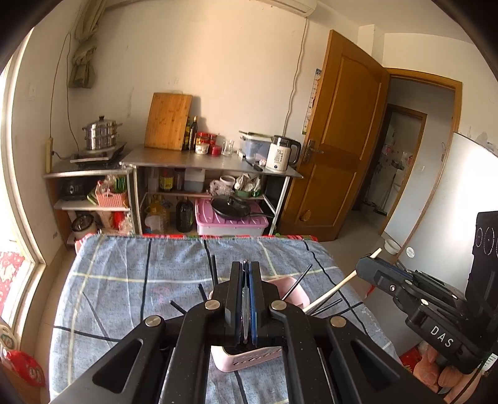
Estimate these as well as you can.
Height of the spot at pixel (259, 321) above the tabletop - 296 mm.
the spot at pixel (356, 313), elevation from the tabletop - 0 mm.
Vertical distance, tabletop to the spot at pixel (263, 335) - 296 mm.
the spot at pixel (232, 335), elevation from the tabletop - 293 mm.
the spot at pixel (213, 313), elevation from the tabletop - 292 mm.
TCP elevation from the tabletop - 272 mm.
